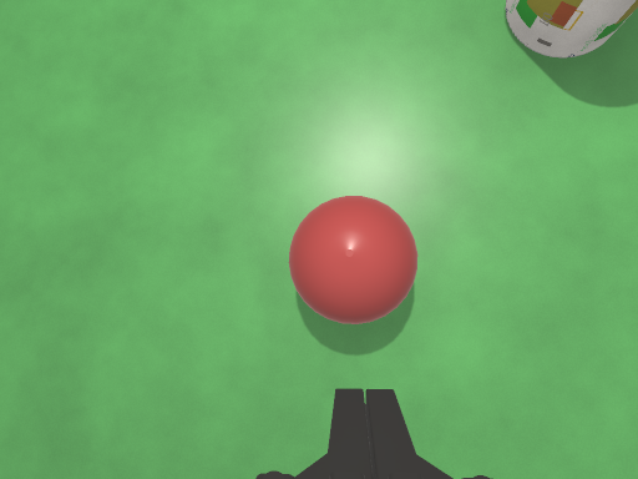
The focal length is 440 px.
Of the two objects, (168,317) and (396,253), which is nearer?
(396,253)

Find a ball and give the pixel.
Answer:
(353, 260)

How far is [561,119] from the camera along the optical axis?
25.9cm

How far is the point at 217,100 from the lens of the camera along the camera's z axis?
287mm

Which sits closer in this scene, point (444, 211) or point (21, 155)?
point (444, 211)

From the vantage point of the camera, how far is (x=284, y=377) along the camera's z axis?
0.259 meters

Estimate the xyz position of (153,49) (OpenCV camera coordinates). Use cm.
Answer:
(-11.2, -12.9, 29.7)

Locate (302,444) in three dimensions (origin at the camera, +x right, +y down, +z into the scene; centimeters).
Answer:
(-1.0, 11.8, 25.3)

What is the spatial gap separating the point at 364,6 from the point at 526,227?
0.172 m

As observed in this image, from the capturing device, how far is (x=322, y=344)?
0.848 feet

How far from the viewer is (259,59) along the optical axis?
0.287 meters

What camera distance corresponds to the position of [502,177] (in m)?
0.259

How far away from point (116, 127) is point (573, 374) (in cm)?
31.7

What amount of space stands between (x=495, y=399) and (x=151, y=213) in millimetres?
235

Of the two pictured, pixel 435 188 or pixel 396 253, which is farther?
pixel 435 188

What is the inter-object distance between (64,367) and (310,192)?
190 mm

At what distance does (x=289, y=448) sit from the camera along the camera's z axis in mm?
253

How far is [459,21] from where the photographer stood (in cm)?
27.4
